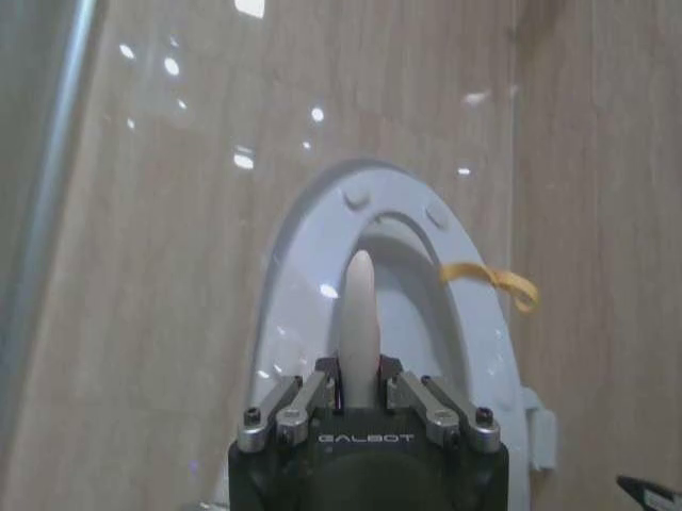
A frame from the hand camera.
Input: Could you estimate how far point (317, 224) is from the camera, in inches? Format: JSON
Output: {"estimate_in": 18.9}
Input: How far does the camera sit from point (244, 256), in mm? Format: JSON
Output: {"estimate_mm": 738}
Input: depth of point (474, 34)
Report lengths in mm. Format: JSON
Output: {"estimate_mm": 1034}
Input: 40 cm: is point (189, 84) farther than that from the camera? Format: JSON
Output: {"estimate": true}
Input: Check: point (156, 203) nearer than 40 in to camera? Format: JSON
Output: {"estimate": true}
